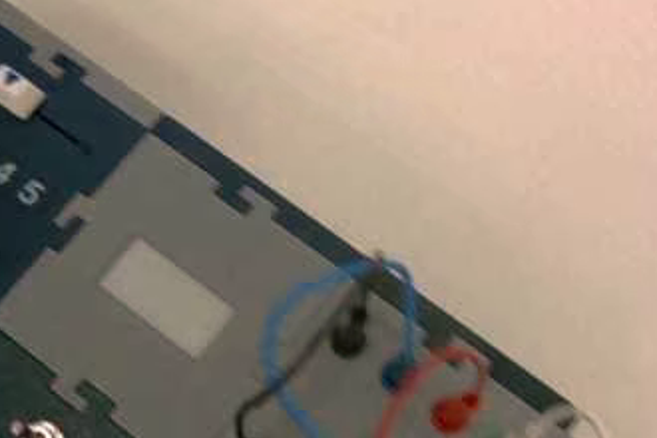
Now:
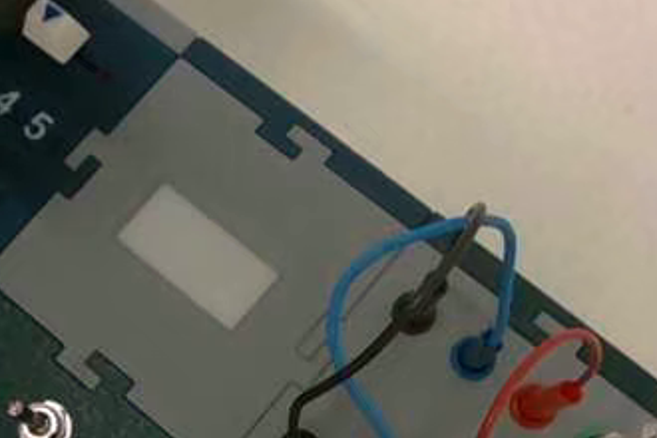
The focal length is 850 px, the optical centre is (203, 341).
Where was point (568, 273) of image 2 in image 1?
[495, 303]
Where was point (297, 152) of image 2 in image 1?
[248, 208]
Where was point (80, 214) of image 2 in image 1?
[67, 264]
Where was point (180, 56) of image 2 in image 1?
[148, 131]
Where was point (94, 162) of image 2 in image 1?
[79, 221]
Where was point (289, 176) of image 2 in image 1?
[242, 228]
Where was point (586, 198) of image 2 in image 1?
[509, 237]
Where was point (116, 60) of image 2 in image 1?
[94, 135]
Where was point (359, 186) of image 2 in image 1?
[300, 235]
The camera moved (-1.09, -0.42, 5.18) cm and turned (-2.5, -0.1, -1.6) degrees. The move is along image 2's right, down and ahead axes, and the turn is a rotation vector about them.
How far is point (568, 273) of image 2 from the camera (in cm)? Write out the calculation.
Same point in image 1: (495, 303)
Lens distortion: small
Corrected for the turn = (495, 303) rotated by (2.5, 0.1, 1.6) degrees = (499, 274)
Parallax in x = 499 − 568 = -69 px
Pixels from centre = 499 − 203 = 296 px
Depth = (focal length × move right − pixels from centre × move ahead) ÷ parallax = (850 × (-1.09) − 296 × 5.18) ÷ (-69) = (-926.5 − 1533.28) ÷ (-69) = -2459.78 ÷ (-69) = 35.6 cm
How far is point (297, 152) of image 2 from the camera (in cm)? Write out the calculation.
Same point in image 1: (248, 208)
Lens distortion: small
Corrected for the turn = (248, 208) rotated by (2.5, 0.1, 1.6) degrees = (254, 171)
Parallax in x = 254 − 297 = -43 px
Pixels from centre = 254 − 203 = 51 px
Depth = (focal length × move right − pixels from centre × move ahead) ÷ parallax = (850 × (-1.09) − 51 × 5.18) ÷ (-43) = (-926.5 − 264.18) ÷ (-43) = -1190.68 ÷ (-43) = 27.7 cm
